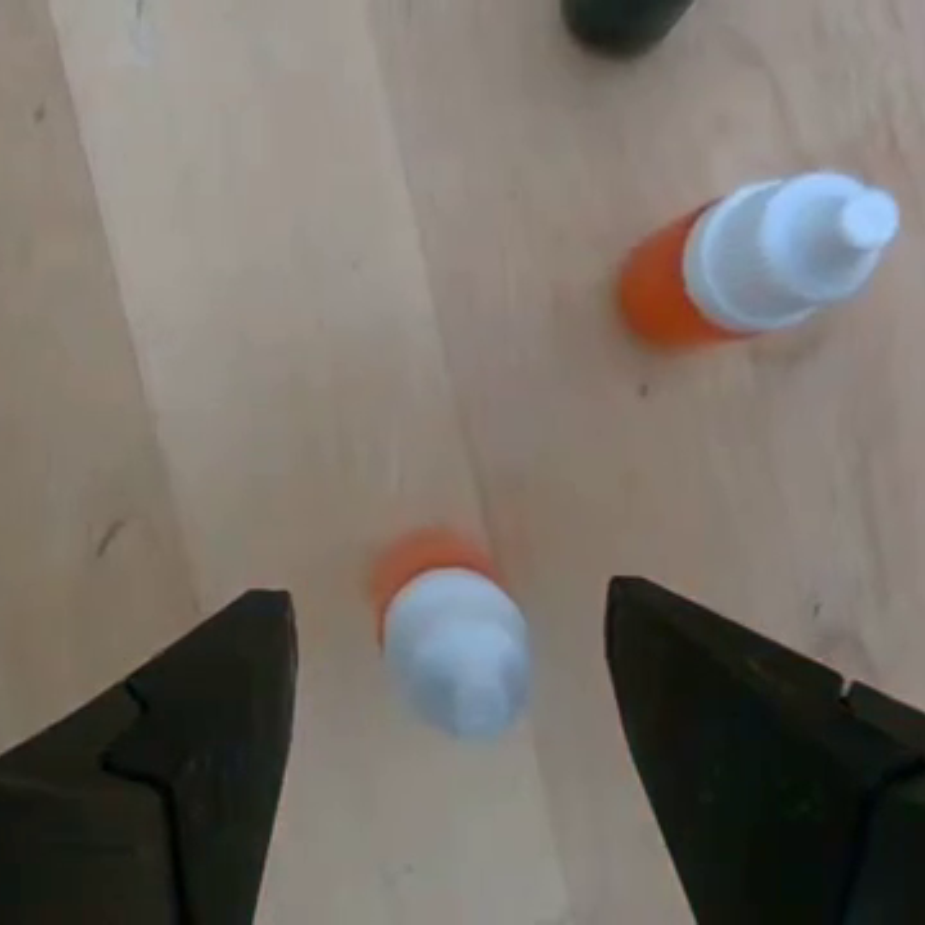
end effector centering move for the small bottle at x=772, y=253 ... 3.2cm to the right; 4.6cm up
